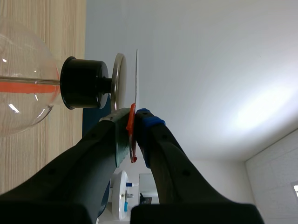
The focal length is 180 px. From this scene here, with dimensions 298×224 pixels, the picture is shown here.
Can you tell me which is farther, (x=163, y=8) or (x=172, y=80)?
(x=172, y=80)

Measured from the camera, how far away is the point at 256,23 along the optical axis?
955 millimetres

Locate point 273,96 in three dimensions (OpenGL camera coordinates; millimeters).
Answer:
(995, 119, -1472)

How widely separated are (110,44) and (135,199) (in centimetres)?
212.1

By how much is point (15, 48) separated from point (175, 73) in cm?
120.6

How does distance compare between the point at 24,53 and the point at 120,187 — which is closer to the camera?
the point at 24,53

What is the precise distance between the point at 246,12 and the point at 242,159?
7.915 feet

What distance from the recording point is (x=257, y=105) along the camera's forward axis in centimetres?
158.5

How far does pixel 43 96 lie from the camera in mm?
130

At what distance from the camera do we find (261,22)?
37.51 inches

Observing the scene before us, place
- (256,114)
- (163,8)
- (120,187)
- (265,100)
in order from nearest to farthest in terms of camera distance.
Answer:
1. (163,8)
2. (265,100)
3. (256,114)
4. (120,187)

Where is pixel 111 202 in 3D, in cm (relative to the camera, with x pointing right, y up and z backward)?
(-50.8, -114.4, -225.8)

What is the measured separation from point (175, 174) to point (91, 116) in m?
0.570

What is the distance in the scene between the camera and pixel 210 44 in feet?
3.504

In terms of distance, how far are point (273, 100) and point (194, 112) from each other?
661 mm

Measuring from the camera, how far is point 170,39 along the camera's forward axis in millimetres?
1035

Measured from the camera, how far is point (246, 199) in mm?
2548

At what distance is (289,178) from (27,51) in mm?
2580

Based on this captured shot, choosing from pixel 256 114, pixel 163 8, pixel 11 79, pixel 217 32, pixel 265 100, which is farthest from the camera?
pixel 256 114

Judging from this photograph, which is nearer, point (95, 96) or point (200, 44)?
point (95, 96)

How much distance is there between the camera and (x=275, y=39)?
1034mm

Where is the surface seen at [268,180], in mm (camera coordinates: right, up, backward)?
(1495, -884, -2295)

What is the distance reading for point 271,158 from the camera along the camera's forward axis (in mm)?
2268
